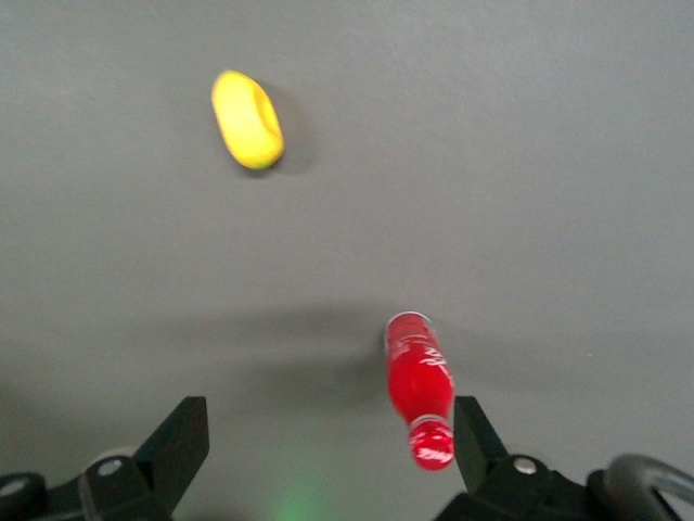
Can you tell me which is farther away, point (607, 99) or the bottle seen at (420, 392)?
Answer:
point (607, 99)
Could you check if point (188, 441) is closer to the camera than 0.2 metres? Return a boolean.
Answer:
true
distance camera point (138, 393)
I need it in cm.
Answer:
45 centimetres
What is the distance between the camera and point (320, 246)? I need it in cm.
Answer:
41 centimetres
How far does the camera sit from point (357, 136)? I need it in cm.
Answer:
39 centimetres
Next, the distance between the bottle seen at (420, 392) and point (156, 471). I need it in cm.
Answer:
21 centimetres
